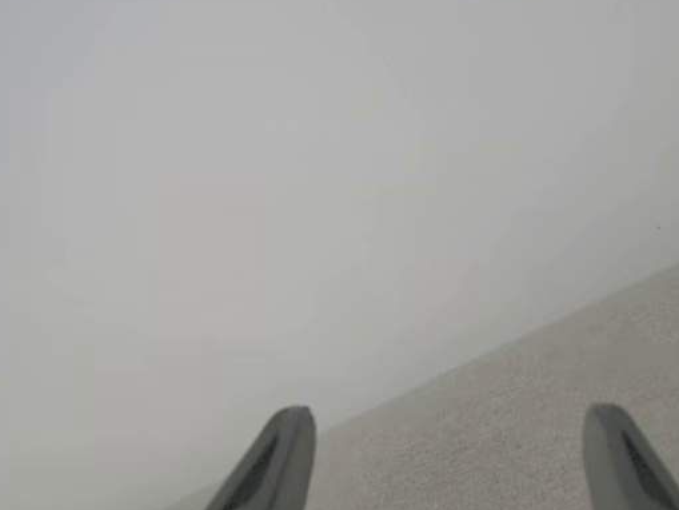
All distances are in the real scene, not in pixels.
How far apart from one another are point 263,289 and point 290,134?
5.80 inches

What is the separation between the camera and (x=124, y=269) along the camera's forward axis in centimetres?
63.5

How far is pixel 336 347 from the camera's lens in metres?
0.637

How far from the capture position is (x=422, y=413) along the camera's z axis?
0.416 m

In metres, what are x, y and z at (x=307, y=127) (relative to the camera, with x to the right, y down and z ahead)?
(-0.025, -0.103, 0.556)

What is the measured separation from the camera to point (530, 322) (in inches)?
23.33

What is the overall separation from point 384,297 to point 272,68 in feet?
0.710

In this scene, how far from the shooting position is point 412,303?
0.606 metres

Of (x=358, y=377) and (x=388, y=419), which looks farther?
(x=358, y=377)

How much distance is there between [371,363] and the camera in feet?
2.096

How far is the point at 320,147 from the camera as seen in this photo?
0.562m

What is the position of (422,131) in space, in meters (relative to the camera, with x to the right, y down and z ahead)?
(0.068, -0.100, 0.543)

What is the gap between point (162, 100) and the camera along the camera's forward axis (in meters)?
0.568

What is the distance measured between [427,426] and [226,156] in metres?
0.298

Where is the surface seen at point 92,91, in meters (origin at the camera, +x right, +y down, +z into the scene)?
(-0.197, -0.130, 0.573)

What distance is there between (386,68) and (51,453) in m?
0.543

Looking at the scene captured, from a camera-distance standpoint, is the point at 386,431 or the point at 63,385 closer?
the point at 386,431

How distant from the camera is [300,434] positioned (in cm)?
9.8

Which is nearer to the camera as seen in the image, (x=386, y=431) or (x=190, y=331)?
(x=386, y=431)

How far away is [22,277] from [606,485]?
0.660 m

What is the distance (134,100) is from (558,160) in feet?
1.145
